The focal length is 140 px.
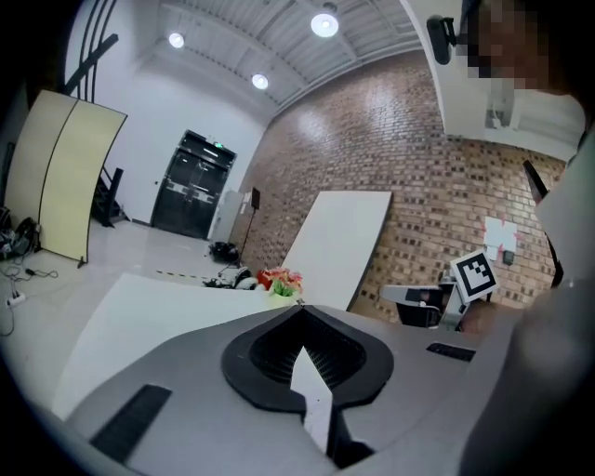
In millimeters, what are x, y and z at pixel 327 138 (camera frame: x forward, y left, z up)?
(2029, -453, 1635)

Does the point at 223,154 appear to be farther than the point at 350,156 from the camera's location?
Yes

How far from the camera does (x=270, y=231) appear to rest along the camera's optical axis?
2.48m

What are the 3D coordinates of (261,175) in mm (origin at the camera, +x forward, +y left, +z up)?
(3485, 1021, 1631)

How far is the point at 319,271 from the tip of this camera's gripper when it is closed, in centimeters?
118.4

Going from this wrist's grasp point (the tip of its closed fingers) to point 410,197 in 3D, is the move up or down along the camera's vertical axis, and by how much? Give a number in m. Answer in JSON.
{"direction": "up", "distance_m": 0.405}

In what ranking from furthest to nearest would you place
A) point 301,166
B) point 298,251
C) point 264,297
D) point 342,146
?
point 301,166 > point 342,146 > point 298,251 > point 264,297

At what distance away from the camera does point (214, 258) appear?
9.936 ft

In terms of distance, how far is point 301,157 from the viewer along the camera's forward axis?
239.3 cm

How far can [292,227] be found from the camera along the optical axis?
2.08 metres

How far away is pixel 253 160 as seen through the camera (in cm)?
450.1

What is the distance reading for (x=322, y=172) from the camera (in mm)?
1918

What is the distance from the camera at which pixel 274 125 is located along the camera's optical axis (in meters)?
4.17

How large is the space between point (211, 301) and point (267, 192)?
2.80 meters

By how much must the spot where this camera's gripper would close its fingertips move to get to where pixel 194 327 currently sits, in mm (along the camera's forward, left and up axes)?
(202, 317, -214)

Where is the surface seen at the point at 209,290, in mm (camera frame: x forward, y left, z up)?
(534, 398, -238)

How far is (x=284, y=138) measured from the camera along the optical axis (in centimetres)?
320.8

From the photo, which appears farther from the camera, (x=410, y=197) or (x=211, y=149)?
(x=211, y=149)

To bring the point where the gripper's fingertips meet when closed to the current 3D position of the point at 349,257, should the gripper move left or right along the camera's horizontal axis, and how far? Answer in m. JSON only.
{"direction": "right", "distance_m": 0.400}

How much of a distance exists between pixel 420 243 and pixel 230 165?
18.205ft

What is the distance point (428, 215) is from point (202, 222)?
18.086 feet

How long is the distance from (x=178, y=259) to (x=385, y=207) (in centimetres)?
332.6

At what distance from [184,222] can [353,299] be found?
5.18m

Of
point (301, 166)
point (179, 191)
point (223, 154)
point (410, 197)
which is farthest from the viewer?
point (223, 154)

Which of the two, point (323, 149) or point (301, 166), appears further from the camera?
point (301, 166)

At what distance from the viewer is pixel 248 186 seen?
4008 mm

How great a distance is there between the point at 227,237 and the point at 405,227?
4.28 metres
